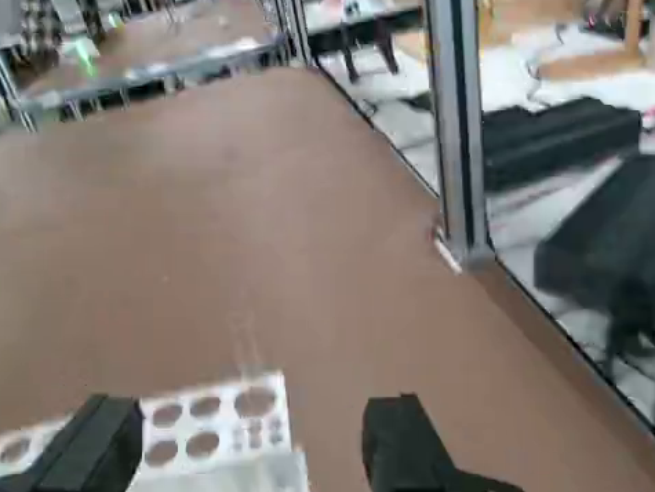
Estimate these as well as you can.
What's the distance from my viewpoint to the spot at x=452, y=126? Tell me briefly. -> 57.5 centimetres or so.
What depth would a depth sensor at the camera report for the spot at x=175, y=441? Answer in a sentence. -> The depth is 35.9 centimetres.
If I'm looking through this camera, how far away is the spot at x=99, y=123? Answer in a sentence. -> It's roughly 155.3 centimetres from the lens.
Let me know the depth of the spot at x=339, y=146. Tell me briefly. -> 101.3 centimetres, roughly.
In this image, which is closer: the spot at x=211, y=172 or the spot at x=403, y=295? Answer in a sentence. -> The spot at x=403, y=295 is the nearer one.
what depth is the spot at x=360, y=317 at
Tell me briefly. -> Approximately 58.1 centimetres.
